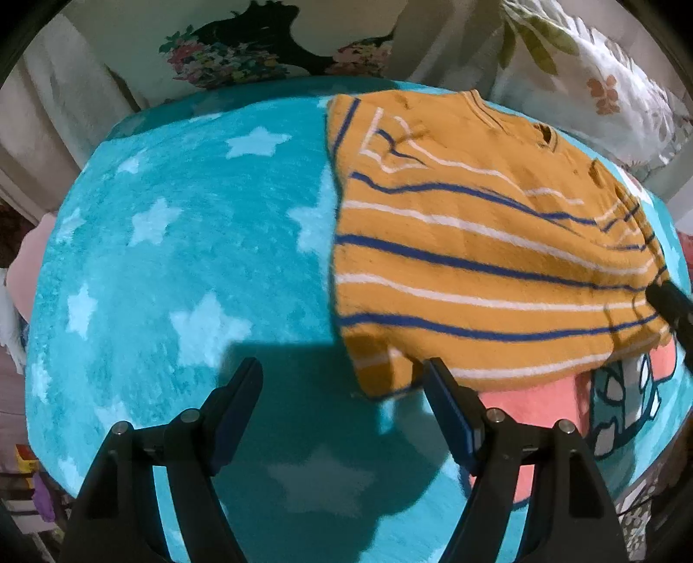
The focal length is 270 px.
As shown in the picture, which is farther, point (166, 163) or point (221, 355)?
point (166, 163)

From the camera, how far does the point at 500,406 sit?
0.135 metres

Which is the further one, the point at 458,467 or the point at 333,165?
the point at 333,165

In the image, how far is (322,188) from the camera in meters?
0.183

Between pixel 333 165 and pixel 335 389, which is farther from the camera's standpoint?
pixel 333 165

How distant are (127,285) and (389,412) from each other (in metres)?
0.204

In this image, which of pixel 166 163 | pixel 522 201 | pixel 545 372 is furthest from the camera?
pixel 166 163

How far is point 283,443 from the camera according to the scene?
0.423ft

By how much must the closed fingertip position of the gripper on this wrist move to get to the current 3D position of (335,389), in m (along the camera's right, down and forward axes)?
(-0.004, 0.020, 0.009)

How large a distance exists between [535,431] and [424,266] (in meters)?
0.094

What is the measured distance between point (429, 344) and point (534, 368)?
0.074 metres

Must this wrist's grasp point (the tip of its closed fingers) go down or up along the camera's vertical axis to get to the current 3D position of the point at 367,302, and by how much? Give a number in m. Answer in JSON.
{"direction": "up", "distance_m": 0.029}

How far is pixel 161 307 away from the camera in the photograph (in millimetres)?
152

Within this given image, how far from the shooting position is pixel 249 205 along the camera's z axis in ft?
0.581

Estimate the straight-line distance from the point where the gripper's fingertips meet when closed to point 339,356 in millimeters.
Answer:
16

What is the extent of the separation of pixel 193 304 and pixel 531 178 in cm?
25.7

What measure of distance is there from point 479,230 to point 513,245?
2.3cm

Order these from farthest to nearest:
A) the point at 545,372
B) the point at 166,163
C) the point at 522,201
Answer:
the point at 166,163, the point at 522,201, the point at 545,372

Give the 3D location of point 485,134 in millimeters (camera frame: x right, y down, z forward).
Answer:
(117, -128, 169)

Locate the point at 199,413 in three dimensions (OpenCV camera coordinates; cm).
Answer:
(-4.6, 3.9, 7.0)

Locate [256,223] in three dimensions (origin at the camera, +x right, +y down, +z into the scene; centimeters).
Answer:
(-5.9, -4.6, 17.2)

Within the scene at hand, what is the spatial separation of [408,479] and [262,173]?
0.764 feet

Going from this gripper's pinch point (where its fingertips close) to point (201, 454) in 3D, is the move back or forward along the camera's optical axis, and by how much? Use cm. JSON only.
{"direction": "back", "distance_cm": 7.3}

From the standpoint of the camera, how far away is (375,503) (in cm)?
11.7

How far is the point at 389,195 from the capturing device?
139 millimetres

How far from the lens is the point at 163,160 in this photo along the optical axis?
0.195 m

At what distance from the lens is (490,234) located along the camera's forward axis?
12.7 centimetres
